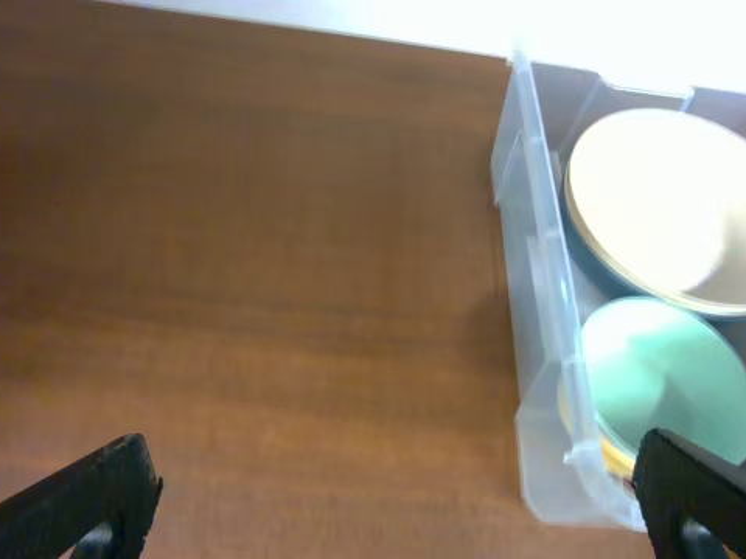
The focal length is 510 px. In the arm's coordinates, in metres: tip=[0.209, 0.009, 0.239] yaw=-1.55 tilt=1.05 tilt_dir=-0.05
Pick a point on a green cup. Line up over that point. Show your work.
Green cup: at (670, 382)
Where the gripper would land: below the image
Error right in the image ≈ 0.234 m
Error up in the image ≈ 0.122 m
Image right, in the arm's axes = (cos(yaw), sin(yaw)) = (cos(-1.55), sin(-1.55)) = (0.021, -1.000)
Image up, in the arm's axes = (-sin(yaw), cos(yaw)) = (1.000, 0.021)
Move = error right × image right + error up × image up = 0.234 × (0.021, -1.000) + 0.122 × (1.000, 0.021) = (0.127, -0.231) m
New position = tip + move = (0.209, 0.009) + (0.127, -0.231) = (0.336, -0.222) m
Length of the move = √(0.127² + (-0.231)²) = 0.264 m
Lined up to begin with (within 0.02 m)? 0.264 ≥ 0.02, so no
